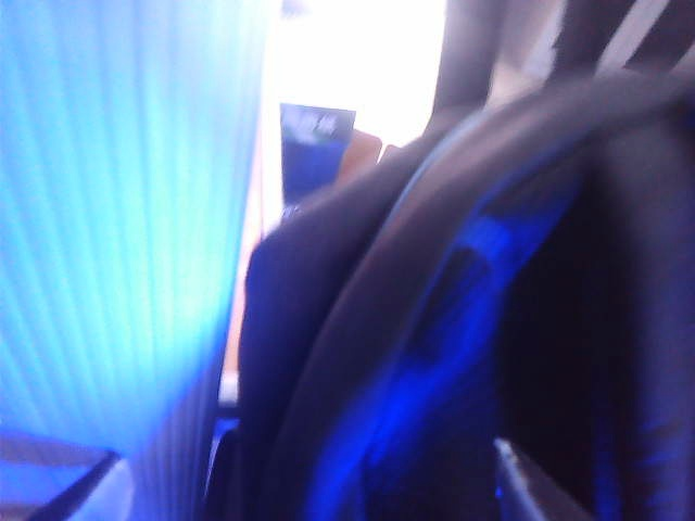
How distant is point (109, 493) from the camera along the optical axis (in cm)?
8.6

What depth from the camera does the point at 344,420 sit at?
109mm
